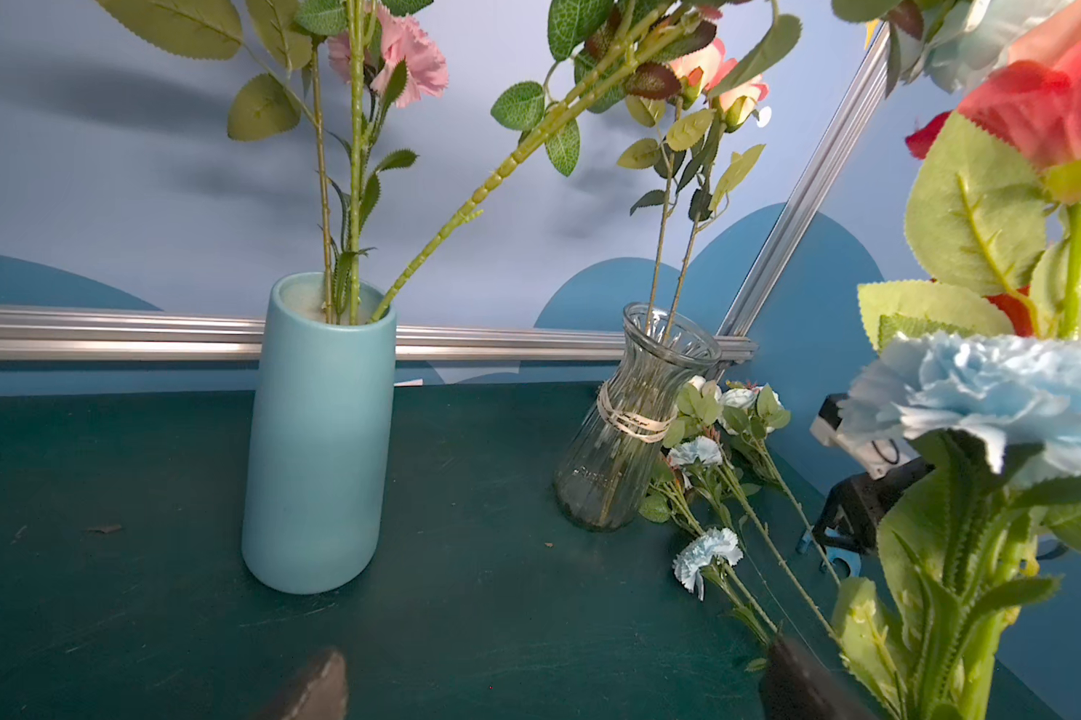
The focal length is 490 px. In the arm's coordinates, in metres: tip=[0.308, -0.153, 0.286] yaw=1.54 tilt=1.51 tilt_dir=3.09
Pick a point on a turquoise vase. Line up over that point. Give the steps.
Turquoise vase: pixel (323, 406)
Spot straight below the gripper: below the image
Offset right in the image ≈ -0.105 m
Offset up in the image ≈ 0.178 m
Image right, in the arm's axes = (cos(yaw), sin(yaw)) = (cos(1.54), sin(1.54)) = (0.031, 1.000)
Image up, in the arm's axes = (-sin(yaw), cos(yaw)) = (-1.000, 0.031)
Move = offset right · image right + offset up · image up = -0.105 · (0.031, 1.000) + 0.178 · (-1.000, 0.031) = (-0.181, -0.099) m
New position = tip + move = (0.308, -0.153) + (-0.181, -0.099) = (0.127, -0.252) m
Length of the move = √((-0.181)² + (-0.099)²) = 0.206 m
Lined up already (within 0.02 m)? 0.206 ≥ 0.02, so no
